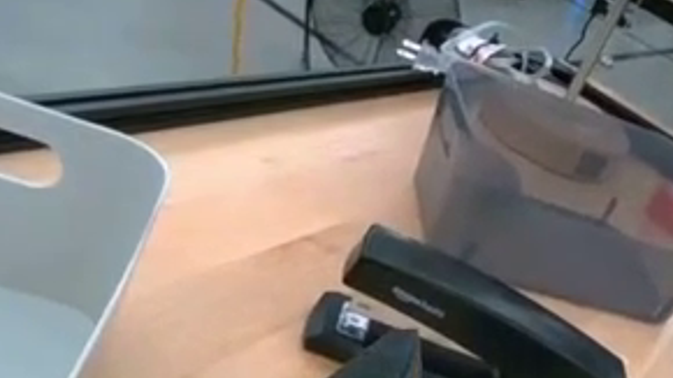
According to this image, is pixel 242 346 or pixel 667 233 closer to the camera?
pixel 242 346

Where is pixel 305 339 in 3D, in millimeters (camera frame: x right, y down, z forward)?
(-13, 68, 344)

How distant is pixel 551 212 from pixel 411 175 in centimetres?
12.5

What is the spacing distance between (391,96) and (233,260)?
0.292 meters

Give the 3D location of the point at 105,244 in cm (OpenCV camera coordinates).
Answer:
(-8.5, 2.2, 30.6)

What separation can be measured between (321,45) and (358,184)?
2798 mm

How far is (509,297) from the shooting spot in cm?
33.8

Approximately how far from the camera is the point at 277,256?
0.399m

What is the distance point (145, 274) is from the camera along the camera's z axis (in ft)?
1.169

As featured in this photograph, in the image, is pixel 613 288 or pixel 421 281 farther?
pixel 613 288

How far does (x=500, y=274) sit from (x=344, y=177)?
119 mm

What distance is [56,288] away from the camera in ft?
1.054

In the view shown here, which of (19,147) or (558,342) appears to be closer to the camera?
(558,342)

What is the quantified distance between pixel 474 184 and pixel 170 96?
0.187 meters

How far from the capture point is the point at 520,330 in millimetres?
325

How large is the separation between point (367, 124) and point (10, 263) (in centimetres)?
30.6

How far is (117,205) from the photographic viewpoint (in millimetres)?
297

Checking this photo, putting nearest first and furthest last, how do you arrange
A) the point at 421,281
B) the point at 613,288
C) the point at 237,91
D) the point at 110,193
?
the point at 110,193 → the point at 421,281 → the point at 613,288 → the point at 237,91

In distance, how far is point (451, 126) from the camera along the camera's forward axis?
1.491 feet

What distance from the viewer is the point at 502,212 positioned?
0.426 m

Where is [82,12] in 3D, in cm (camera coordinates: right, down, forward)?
(-84.1, -59.6, 279.0)

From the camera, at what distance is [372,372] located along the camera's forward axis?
3.57 inches

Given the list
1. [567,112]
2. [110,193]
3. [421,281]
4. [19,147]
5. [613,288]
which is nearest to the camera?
[110,193]
